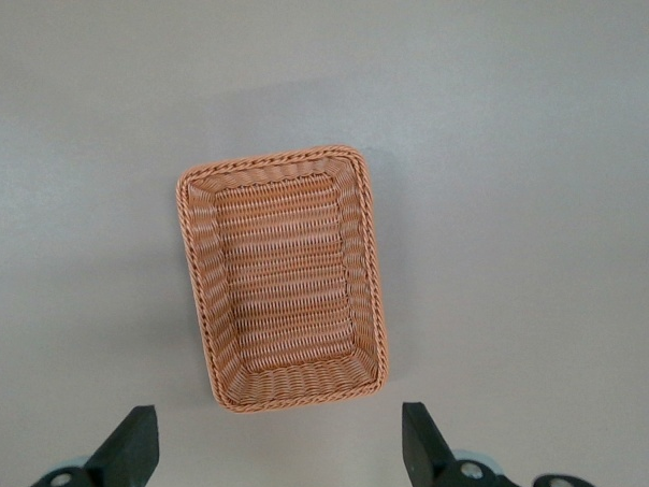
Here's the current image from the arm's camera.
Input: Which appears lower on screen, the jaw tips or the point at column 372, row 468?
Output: the point at column 372, row 468
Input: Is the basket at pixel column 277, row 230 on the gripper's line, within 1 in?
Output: no
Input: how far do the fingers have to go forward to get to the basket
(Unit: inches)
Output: 17.1
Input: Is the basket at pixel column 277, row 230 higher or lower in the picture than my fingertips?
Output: higher
